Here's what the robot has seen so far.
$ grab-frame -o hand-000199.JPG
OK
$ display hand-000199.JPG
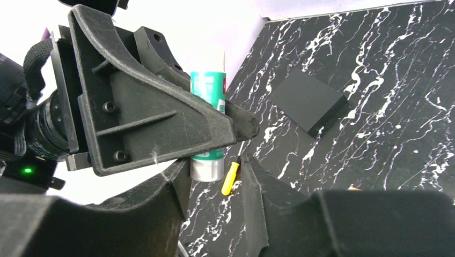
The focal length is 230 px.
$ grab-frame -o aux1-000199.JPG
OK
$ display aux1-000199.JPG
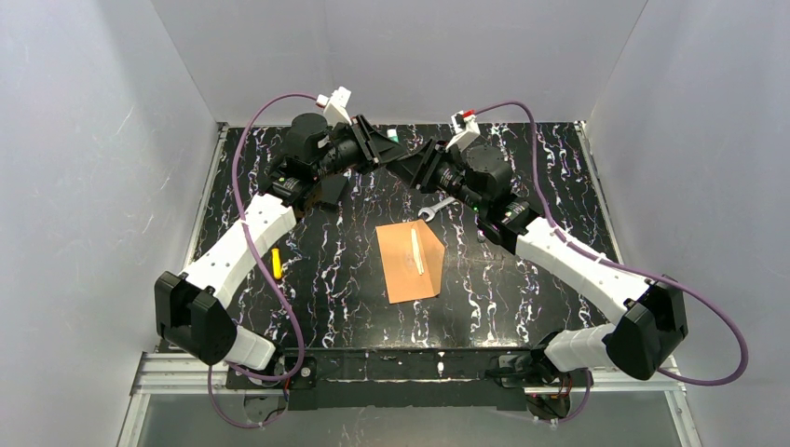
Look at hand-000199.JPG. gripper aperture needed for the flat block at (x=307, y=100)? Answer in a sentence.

For the flat block at (x=307, y=100), the width is 9.9 centimeters.

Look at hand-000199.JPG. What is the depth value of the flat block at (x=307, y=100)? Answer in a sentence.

The camera is separated from the flat block at (x=307, y=100) by 49.5 centimeters.

